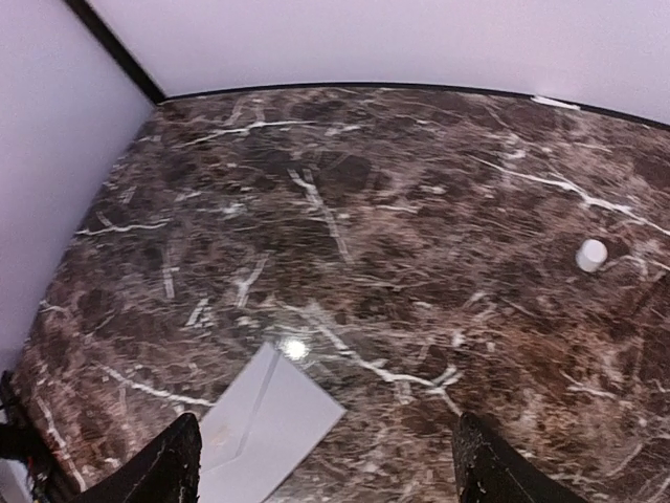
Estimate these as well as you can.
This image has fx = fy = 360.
(1) Imagine showing someone this image flipped left-to-right; which object would they see farther left, the envelope or the small white cap at (592, 256)?
Solution: The small white cap.
(2) Always grabbing the leftmost remaining item in view, which of the small white cap at (592, 256) or the envelope gets picked second?
Solution: The small white cap.
